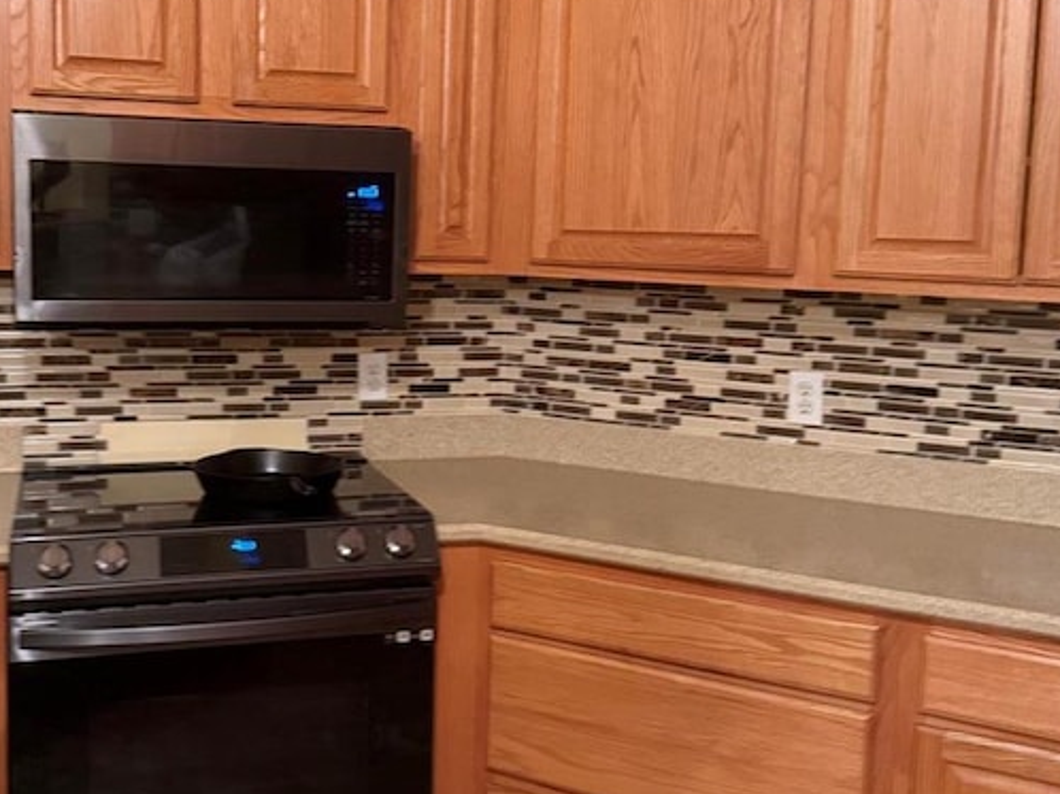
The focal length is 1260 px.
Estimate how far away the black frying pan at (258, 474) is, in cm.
235.7
